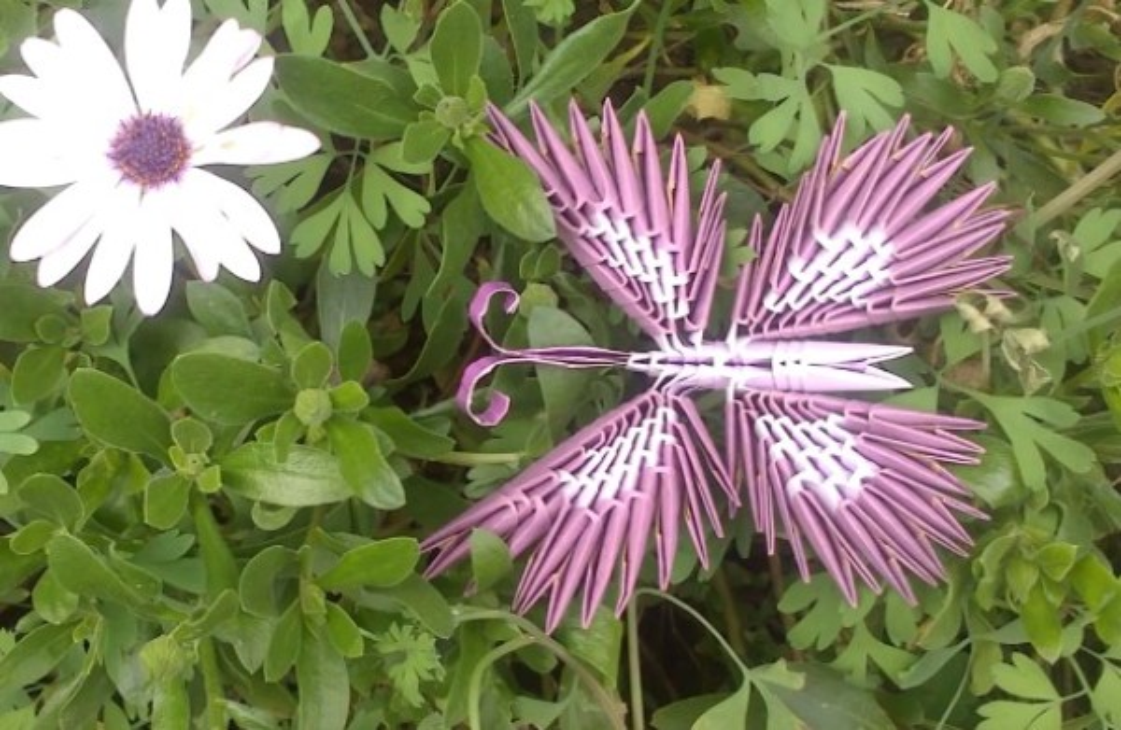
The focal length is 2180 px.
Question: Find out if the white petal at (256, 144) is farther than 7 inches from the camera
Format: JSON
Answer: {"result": true}

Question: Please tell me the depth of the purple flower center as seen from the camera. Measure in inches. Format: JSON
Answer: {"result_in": 18.0}

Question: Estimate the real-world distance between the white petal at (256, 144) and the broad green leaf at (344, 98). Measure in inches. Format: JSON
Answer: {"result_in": 1.1}

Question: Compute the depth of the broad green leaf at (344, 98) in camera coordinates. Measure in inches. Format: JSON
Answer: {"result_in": 18.7}

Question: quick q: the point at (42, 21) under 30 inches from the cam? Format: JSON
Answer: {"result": true}

